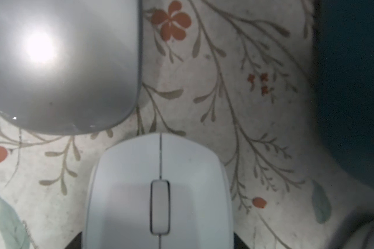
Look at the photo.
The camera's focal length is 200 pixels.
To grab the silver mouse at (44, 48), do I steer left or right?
Left, no doubt.
